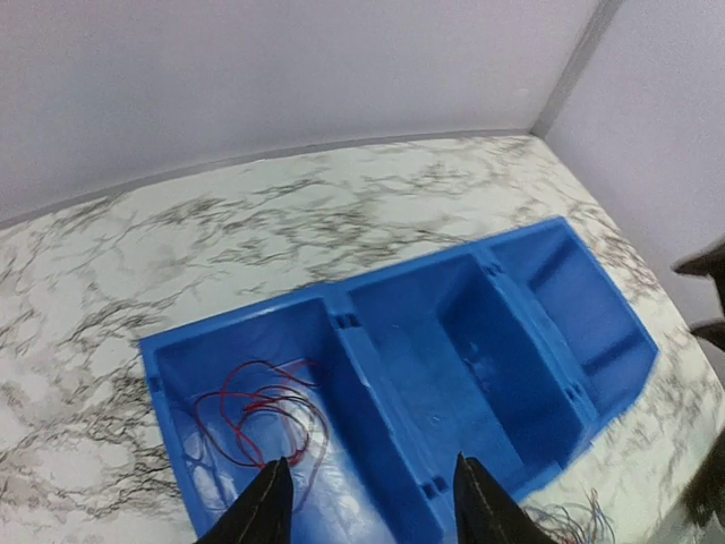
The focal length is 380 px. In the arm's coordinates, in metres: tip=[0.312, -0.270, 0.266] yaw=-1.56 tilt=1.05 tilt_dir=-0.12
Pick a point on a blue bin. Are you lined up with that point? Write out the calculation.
Blue bin: at (496, 350)
Going straight down, the gripper lands at: (311, 501)
Error right in the image ≈ 0.167 m
Error up in the image ≈ 0.134 m
Image right, in the arm's axes = (cos(yaw), sin(yaw)) = (cos(-1.56), sin(-1.56)) = (0.011, -1.000)
Image up, in the arm's axes = (-sin(yaw), cos(yaw)) = (1.000, 0.011)
Move = error right × image right + error up × image up = 0.167 × (0.011, -1.000) + 0.134 × (1.000, 0.011) = (0.136, -0.166) m
Target = tip + move = (0.312, -0.270) + (0.136, -0.166) = (0.448, -0.436) m
Length of the move = √(0.136² + (-0.166)²) = 0.215 m
Lined up (within 0.02 m)? 0.215 ≥ 0.02, so no
